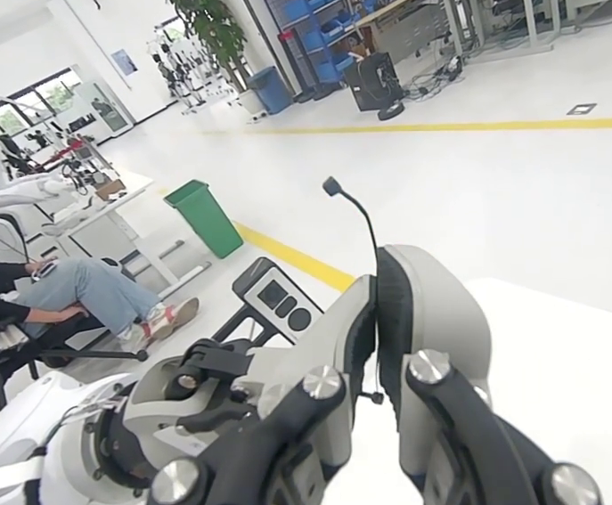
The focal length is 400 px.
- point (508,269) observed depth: 1.45 meters
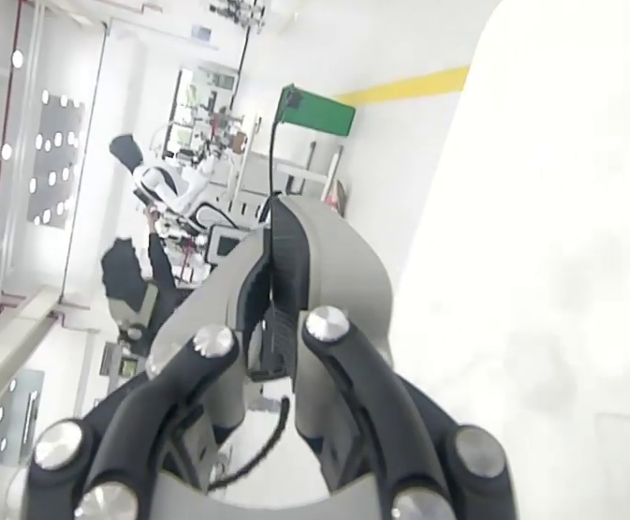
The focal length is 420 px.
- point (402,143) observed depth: 2.04 meters
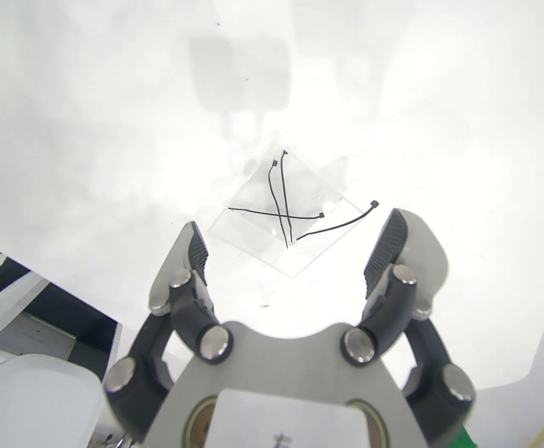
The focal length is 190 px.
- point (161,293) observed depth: 0.08 meters
